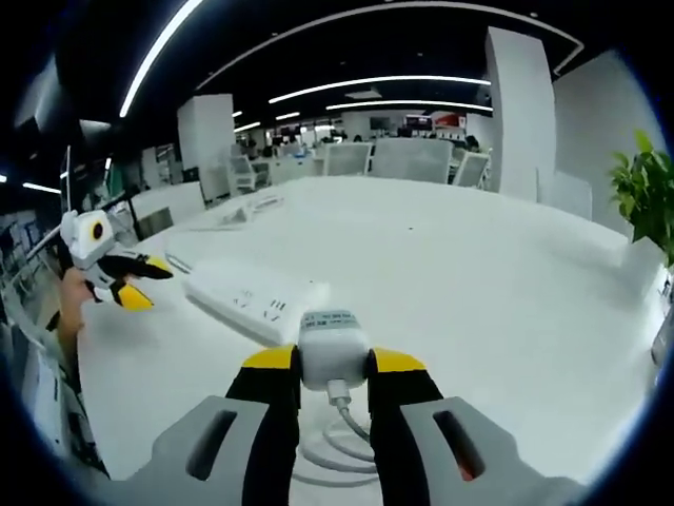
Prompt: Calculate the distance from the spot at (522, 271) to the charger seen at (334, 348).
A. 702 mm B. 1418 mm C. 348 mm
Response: C

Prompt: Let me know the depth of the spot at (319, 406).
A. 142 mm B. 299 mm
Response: A

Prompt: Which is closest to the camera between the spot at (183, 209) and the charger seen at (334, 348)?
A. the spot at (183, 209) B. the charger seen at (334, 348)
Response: B

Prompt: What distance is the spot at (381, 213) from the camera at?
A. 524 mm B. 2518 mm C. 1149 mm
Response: A

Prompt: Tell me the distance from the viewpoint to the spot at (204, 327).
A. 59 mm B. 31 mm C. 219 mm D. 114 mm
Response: C

